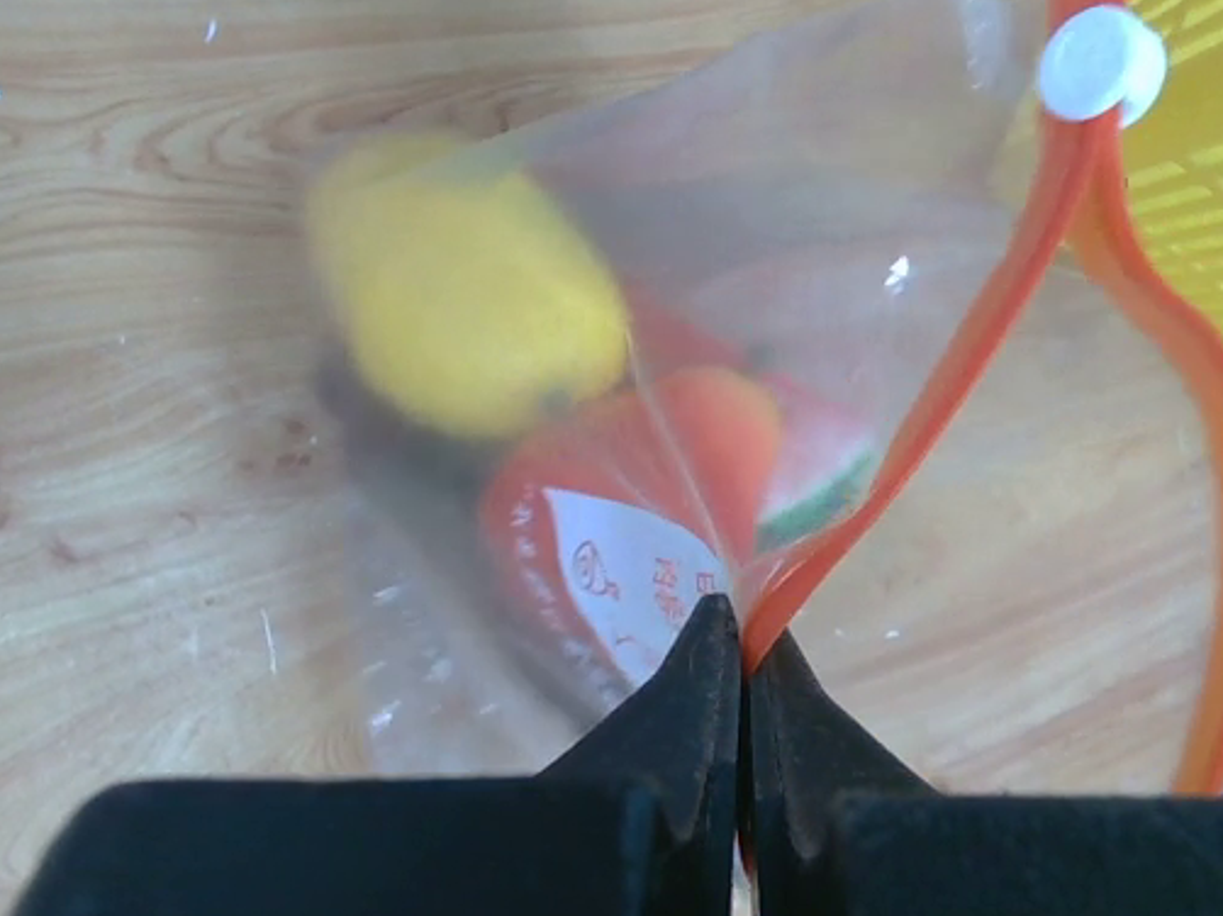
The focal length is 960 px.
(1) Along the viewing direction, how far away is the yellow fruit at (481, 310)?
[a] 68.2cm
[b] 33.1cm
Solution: [b] 33.1cm
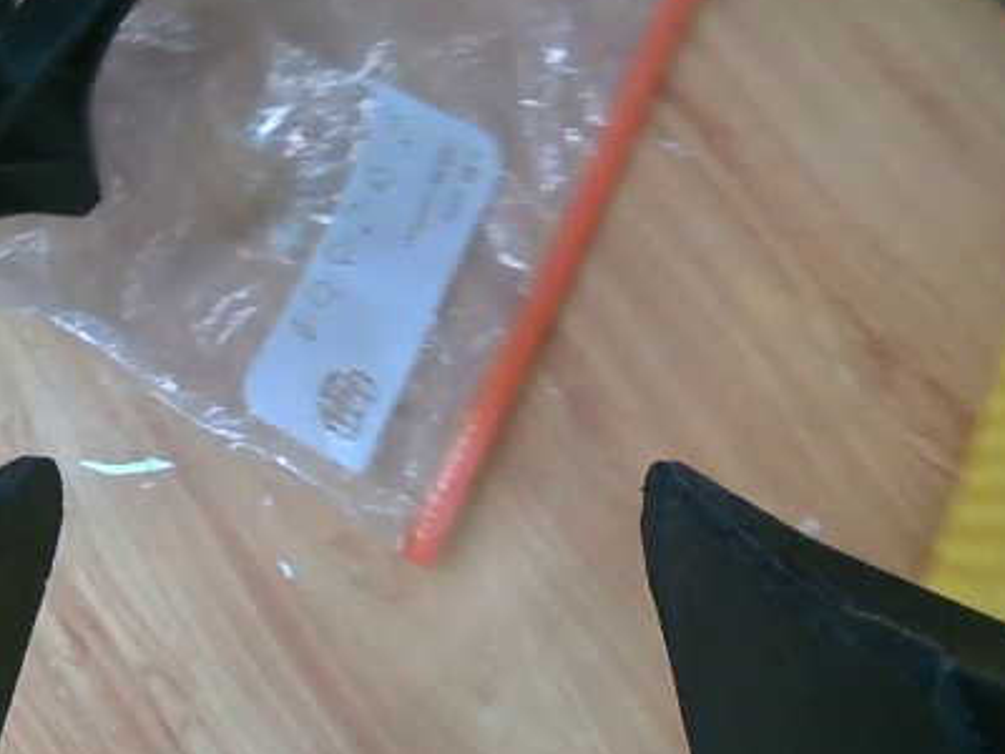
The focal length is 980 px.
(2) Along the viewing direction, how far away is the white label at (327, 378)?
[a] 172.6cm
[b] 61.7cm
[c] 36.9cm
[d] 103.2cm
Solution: [c] 36.9cm
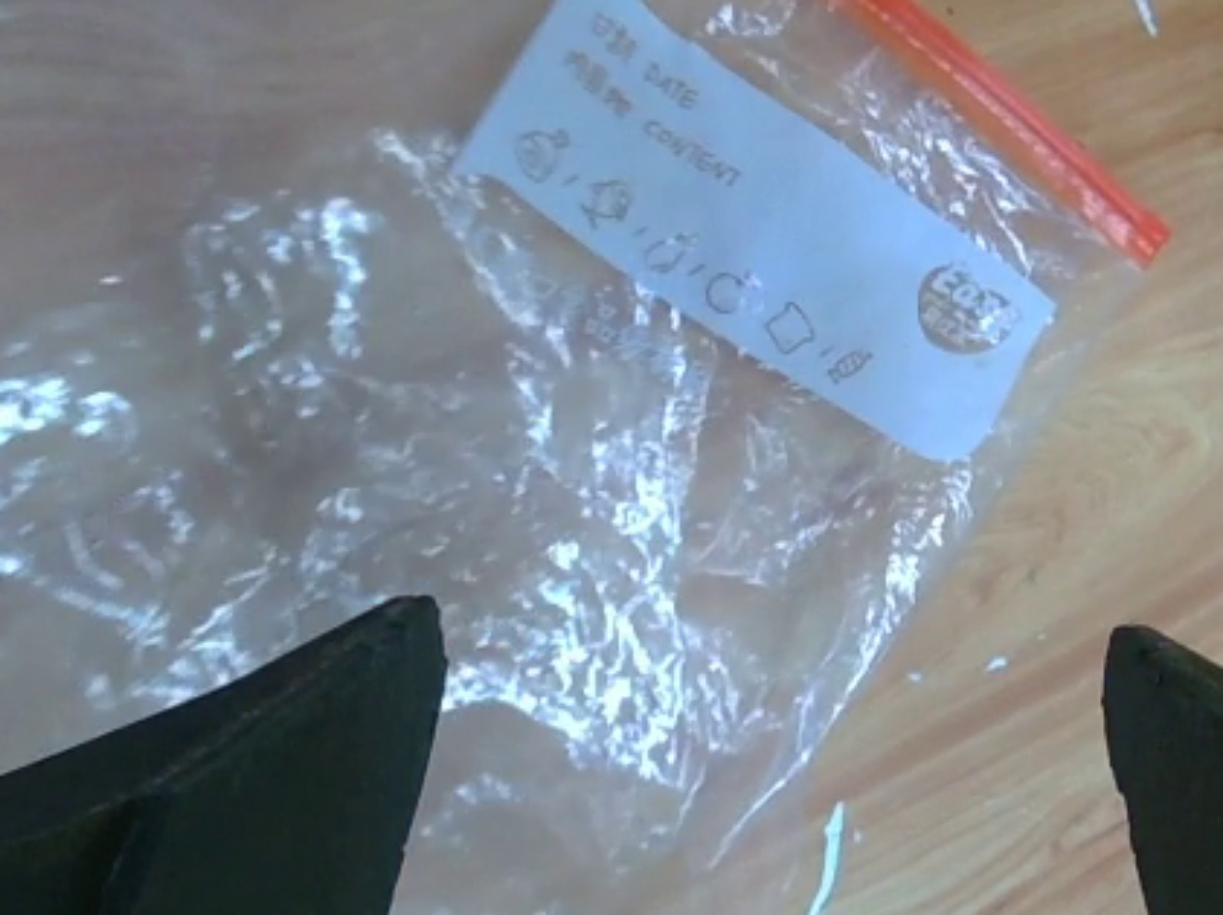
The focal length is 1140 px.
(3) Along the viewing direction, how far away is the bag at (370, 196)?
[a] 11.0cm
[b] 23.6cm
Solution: [b] 23.6cm
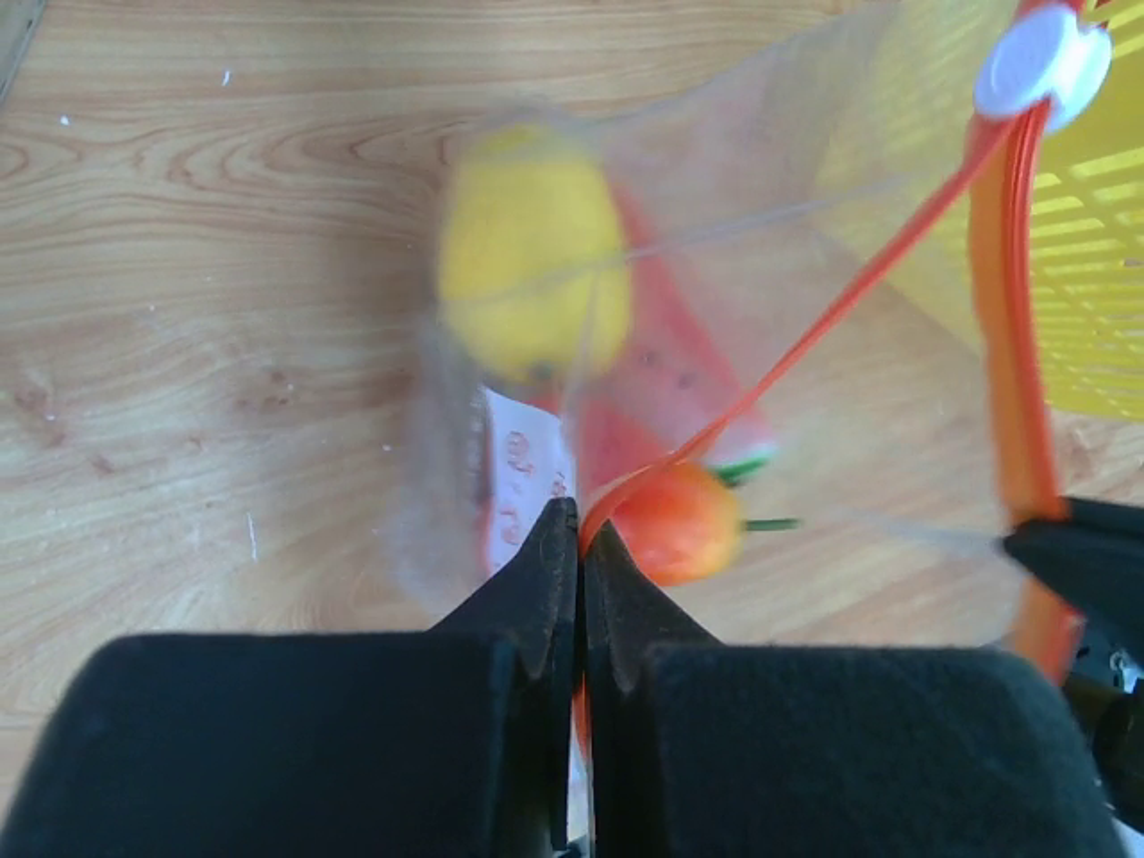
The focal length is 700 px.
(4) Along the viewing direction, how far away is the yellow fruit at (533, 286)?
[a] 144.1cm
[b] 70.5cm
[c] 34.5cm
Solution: [c] 34.5cm
